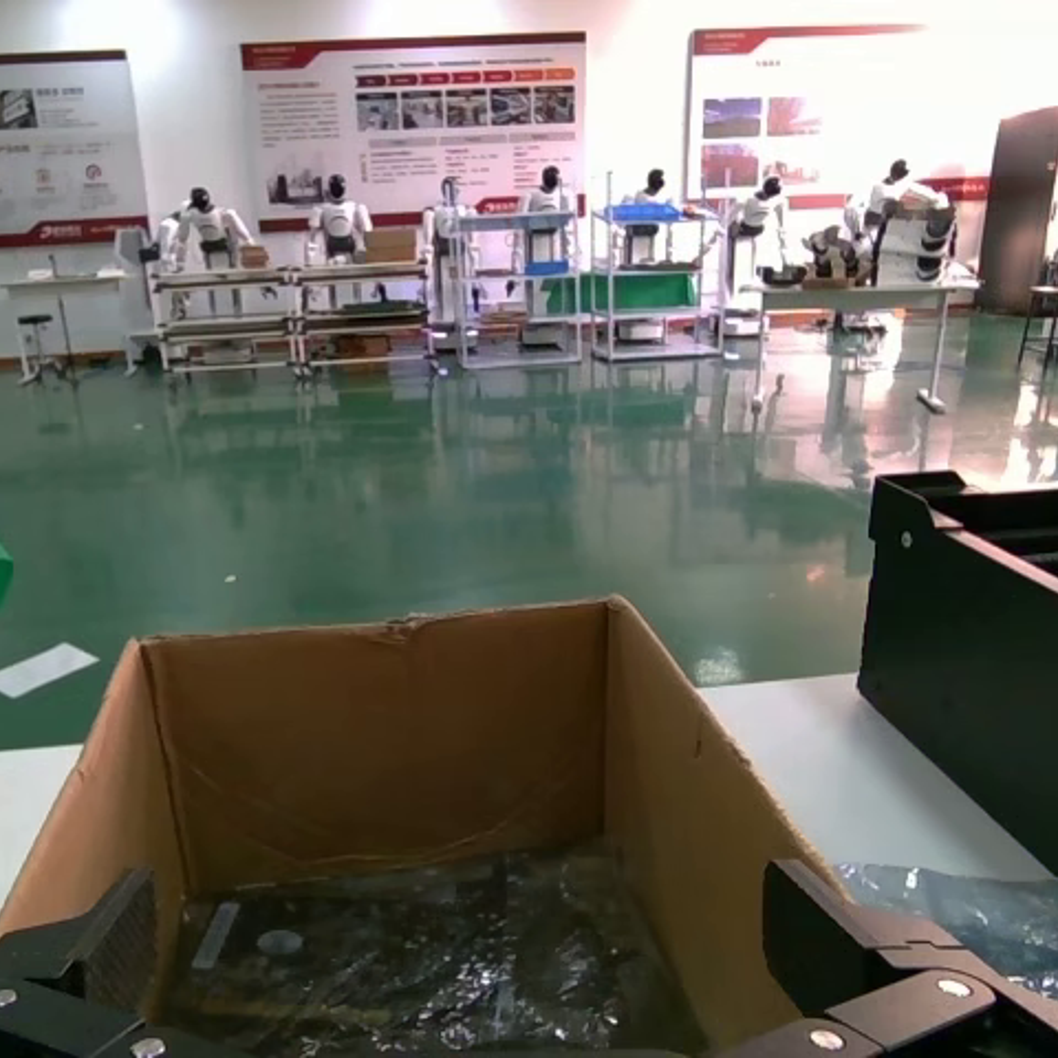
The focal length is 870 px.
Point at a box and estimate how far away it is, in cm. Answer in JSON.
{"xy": [252, 759], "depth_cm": 44.1}
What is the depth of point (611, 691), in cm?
44.0
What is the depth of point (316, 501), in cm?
356.9
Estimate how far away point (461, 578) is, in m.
2.813
